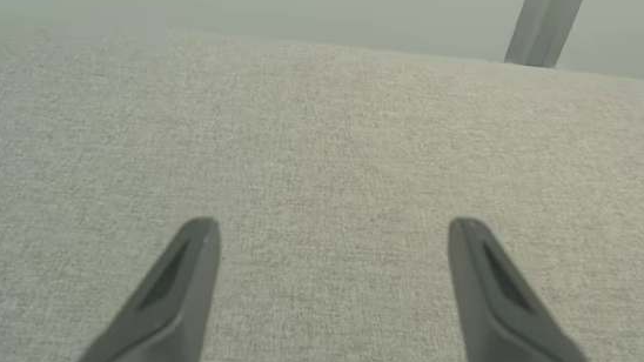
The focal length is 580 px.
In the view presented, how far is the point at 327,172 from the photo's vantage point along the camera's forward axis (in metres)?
0.282

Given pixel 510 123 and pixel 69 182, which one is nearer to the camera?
pixel 69 182

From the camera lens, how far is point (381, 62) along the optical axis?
408 mm

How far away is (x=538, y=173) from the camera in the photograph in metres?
0.302

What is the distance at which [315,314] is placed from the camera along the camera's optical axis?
213 millimetres

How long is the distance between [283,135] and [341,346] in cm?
13.3

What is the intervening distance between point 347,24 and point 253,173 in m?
0.482

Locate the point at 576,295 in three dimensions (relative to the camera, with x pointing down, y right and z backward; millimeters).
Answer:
(48, 106, -236)

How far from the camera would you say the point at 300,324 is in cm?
20.9

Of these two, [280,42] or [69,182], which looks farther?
[280,42]

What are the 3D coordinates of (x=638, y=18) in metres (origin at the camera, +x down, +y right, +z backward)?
(-0.205, 0.399, -0.725)

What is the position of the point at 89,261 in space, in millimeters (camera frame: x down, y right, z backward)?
(32, -91, -221)

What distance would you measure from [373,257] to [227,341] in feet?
0.235

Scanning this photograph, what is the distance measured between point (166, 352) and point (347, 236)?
0.564 feet

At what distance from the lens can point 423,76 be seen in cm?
39.4

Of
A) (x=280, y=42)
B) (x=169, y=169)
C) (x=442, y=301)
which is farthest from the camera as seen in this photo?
(x=280, y=42)

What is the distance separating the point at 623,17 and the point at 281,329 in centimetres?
70.0

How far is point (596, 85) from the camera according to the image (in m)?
0.428

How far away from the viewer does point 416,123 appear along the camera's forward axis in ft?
1.087

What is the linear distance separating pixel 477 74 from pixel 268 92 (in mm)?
160

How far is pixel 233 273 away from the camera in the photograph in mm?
224

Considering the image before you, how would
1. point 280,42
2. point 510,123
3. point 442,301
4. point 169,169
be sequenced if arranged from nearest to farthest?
point 442,301
point 169,169
point 510,123
point 280,42

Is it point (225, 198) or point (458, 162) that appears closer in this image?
point (225, 198)
